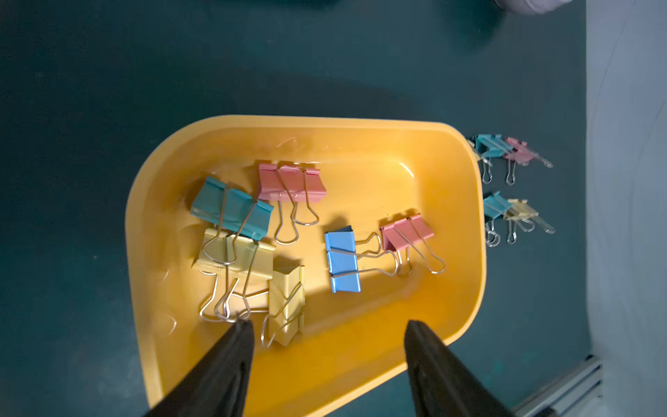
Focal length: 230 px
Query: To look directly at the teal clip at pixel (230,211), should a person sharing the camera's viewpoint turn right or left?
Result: left
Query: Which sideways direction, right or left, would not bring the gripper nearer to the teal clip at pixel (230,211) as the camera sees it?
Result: right
